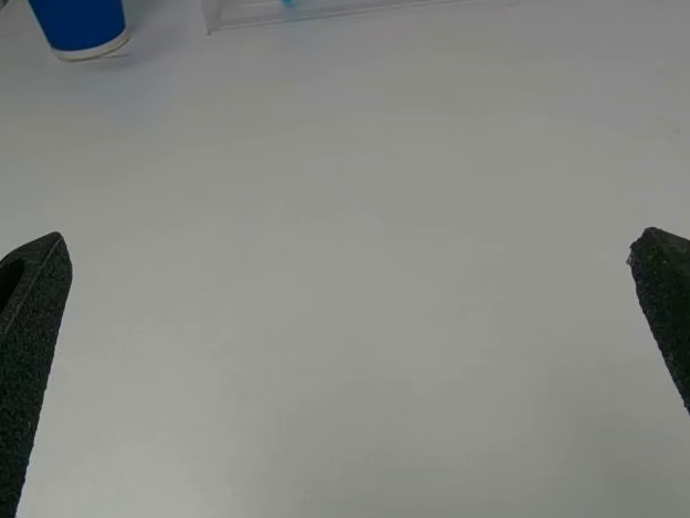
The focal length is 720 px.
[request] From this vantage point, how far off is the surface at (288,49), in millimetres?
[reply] 488
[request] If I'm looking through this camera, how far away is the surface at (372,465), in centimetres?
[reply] 24.3
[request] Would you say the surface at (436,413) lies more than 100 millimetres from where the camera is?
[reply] Yep.
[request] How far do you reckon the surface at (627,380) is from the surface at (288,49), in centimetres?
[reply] 32.6
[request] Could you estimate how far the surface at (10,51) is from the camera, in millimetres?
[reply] 536
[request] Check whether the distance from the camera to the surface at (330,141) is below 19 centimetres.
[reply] Nope.
